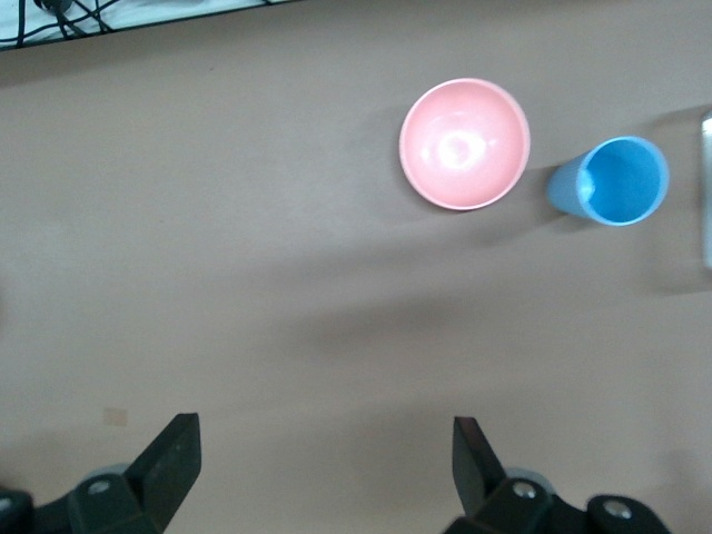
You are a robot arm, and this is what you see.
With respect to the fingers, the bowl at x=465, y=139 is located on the right.
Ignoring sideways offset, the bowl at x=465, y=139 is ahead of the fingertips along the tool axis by 0.348 metres.
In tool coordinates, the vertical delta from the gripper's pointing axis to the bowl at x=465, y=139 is 0.168 metres up.
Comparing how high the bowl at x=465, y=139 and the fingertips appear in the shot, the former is higher.
